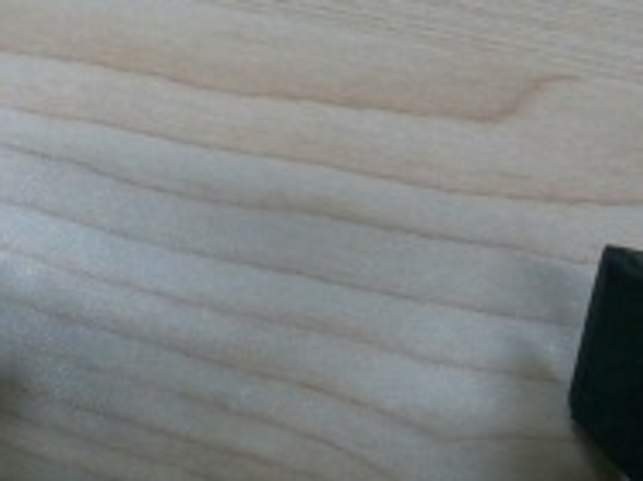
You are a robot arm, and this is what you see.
How far back from the lens is the spot at <582, 125>? Answer in cm. Round it. Digits only.
13
In three-dimensional space, how far apart are the spot at <132, 307> and the spot at <390, 225>? Answer in cm. Round it. Digits only.
4
Determine whether the spot at <390, 225> is located at a distance greater than 6 cm from the camera. Answer yes or no.
Yes
Distance, the spot at <80, 49> to the spot at <637, 190>? Answer in cm. Round it. Digits only.
9
how far away is the spot at <80, 49> from the camera in this shot
Answer in cm. Round it. Digits only.
12
So how far away from us is the spot at <637, 190> in this picture? Answer in cm. Round it. Digits only.
12
What is the depth value of the spot at <132, 307>? Answer in cm. Round it. Digits only.
10
